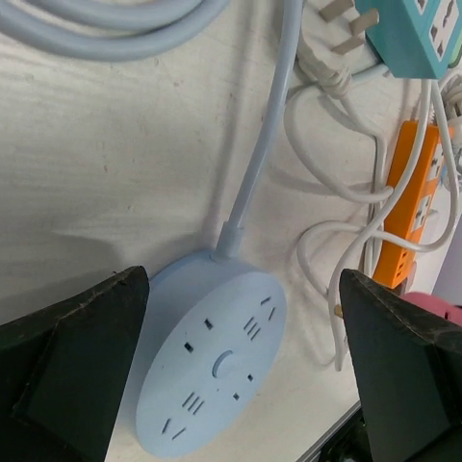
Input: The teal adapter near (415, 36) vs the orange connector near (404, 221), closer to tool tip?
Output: teal adapter
